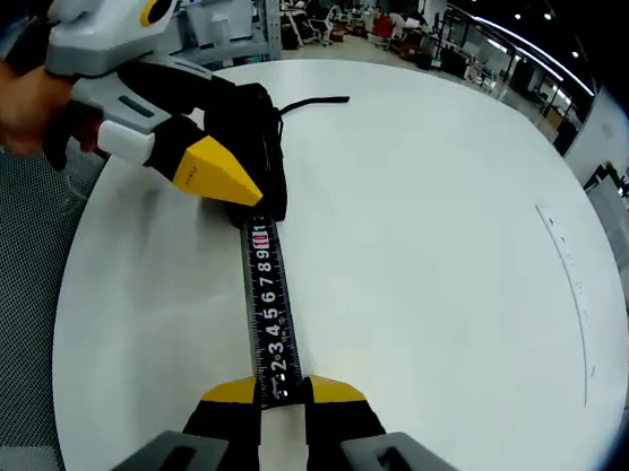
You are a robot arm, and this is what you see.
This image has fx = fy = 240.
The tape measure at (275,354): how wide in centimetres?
Around 2.3 centimeters

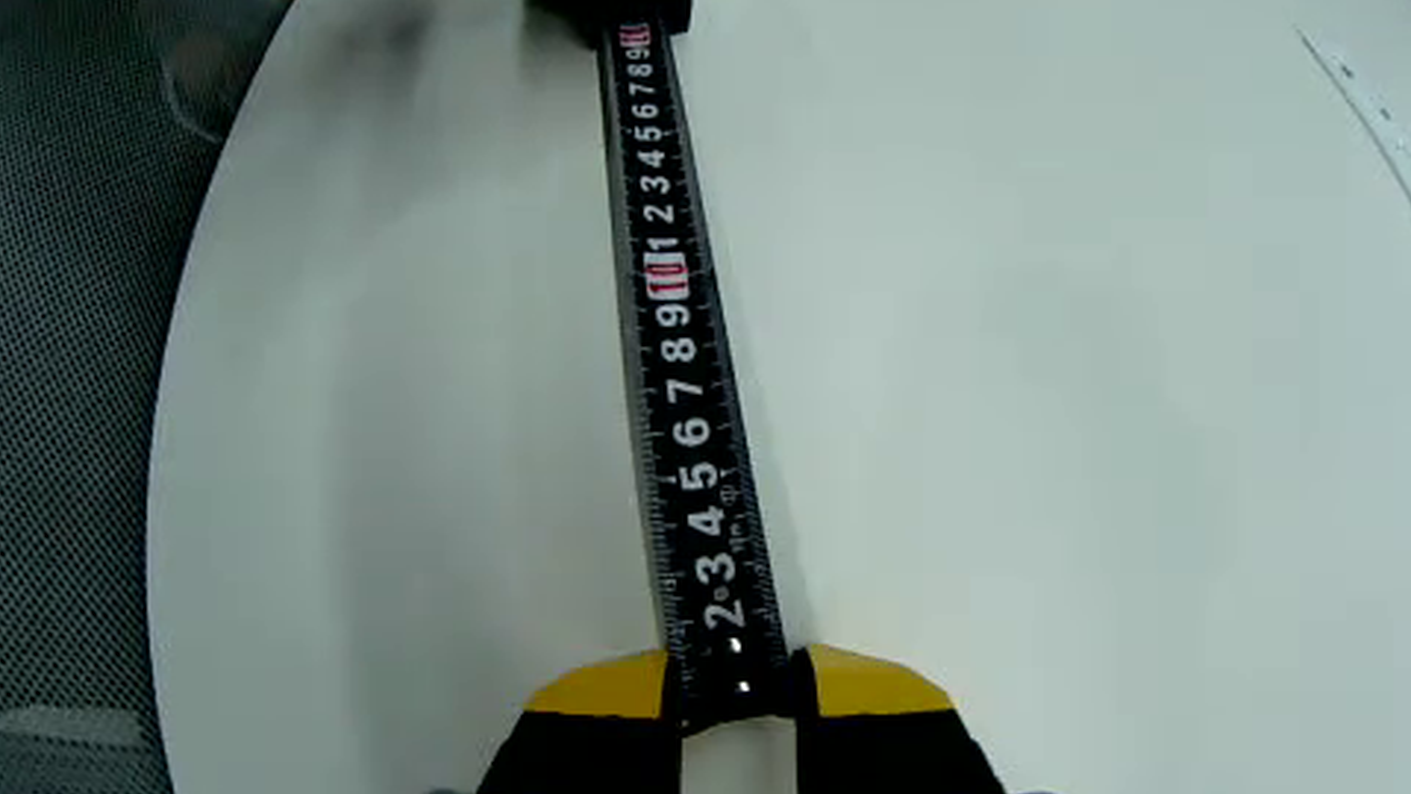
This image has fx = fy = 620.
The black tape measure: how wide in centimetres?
Around 2.3 centimeters

